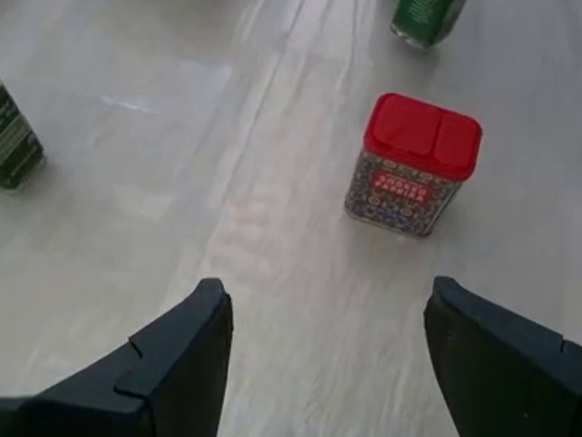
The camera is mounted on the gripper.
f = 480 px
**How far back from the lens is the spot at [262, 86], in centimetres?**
40 cm

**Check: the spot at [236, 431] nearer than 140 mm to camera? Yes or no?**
no

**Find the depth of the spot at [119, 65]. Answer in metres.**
0.40 m

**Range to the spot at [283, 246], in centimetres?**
33 cm

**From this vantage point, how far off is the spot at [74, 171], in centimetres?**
35 cm

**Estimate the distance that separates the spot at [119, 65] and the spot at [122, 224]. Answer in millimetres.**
154 mm

